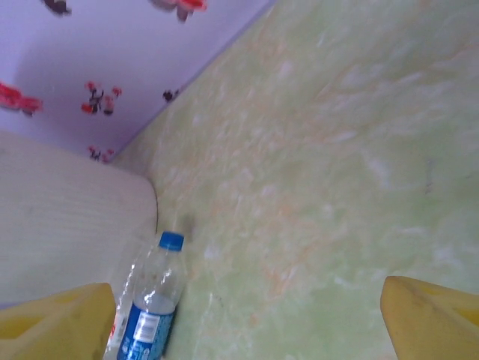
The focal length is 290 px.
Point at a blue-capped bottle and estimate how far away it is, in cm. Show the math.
Location: (160, 281)
Edge pixels: (134, 292), (175, 305)
Size in the image = sqrt((175 - 134)**2 + (305 - 292)**2) = 43 px
Actual size ~ 5.7 cm
Depth = focal length * actual size / size in the image = 290 * 5.7 / 43 = 38.4 cm
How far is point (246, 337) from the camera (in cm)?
30.0
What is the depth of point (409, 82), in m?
0.24
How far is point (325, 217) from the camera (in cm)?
26.7
